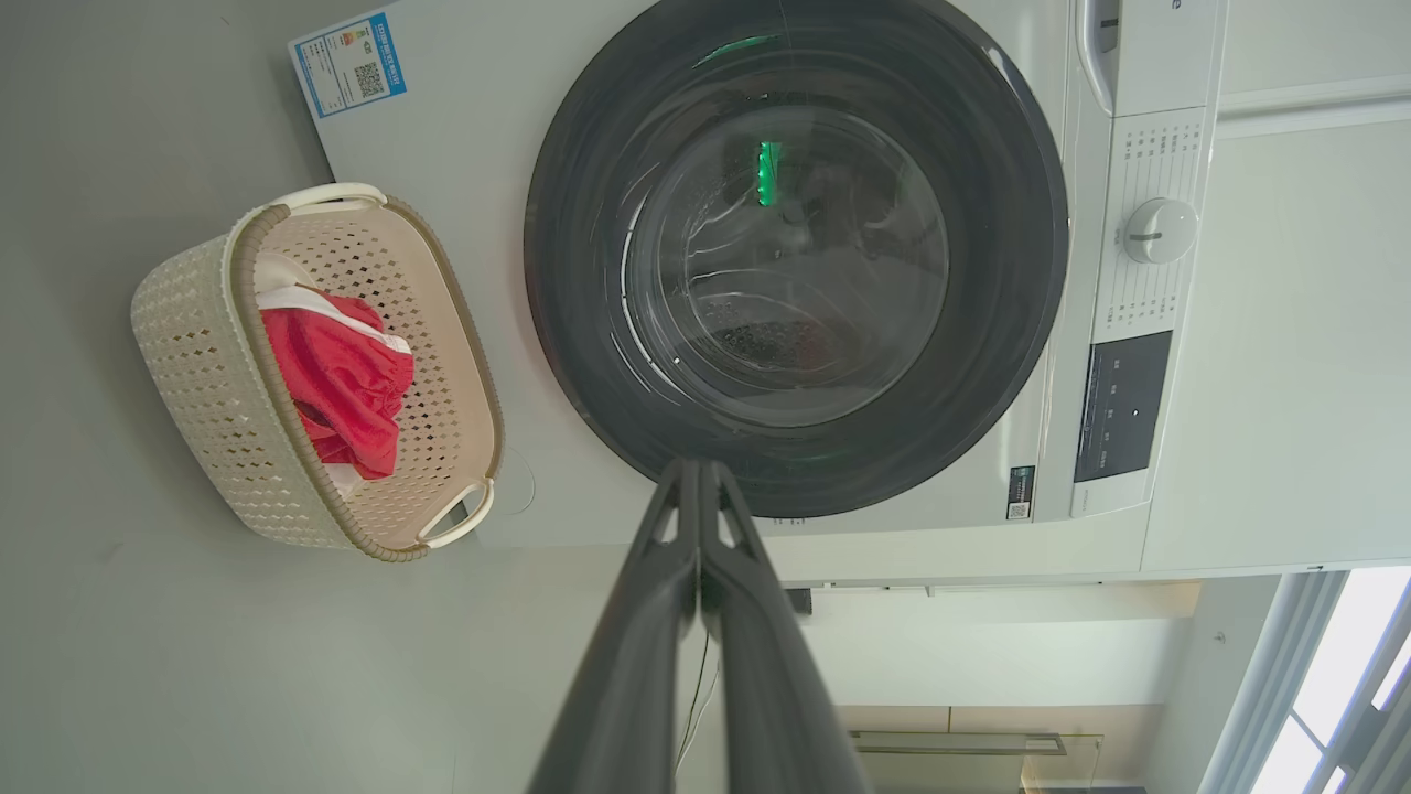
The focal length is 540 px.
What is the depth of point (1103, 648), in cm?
255.6
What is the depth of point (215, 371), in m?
0.317
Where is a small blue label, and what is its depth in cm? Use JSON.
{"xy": [349, 64], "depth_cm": 45.6}
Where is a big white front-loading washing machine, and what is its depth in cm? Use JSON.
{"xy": [816, 216], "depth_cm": 48.4}
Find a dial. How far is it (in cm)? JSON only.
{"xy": [1159, 238], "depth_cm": 46.0}
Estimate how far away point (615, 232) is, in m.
0.478
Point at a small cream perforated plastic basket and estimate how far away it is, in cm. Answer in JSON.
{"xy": [213, 373], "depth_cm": 31.8}
